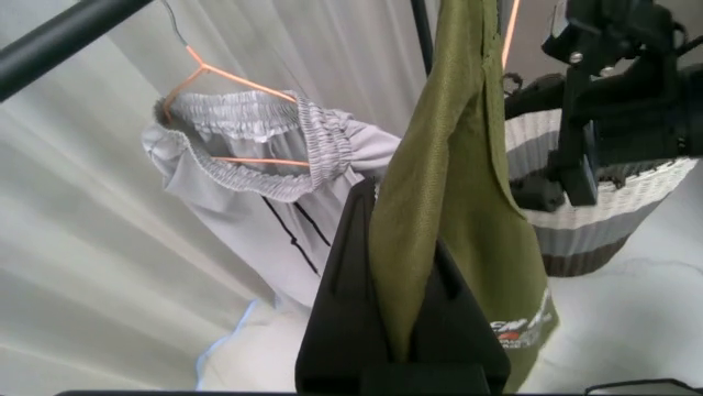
> For the surface at (653, 312) and the surface at (355, 24), which is farther from the camera?
the surface at (355, 24)
> For the surface at (109, 281) and the surface at (165, 365), which is farther from the camera?
the surface at (165, 365)
> For the surface at (584, 307) and the surface at (586, 228), which is farther from the camera?
the surface at (584, 307)
> Along the viewing direction, how far away is the surface at (573, 282)?
1081 mm
